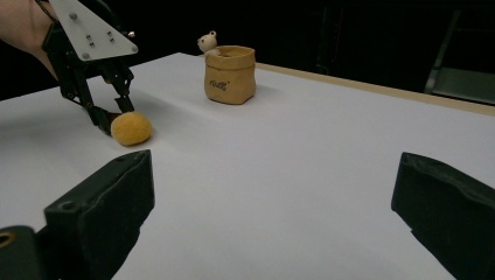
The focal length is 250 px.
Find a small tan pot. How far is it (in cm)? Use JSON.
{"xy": [229, 72], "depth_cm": 38.3}
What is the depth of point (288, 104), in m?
0.401
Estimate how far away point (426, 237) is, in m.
0.075
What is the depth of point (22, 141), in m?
0.349
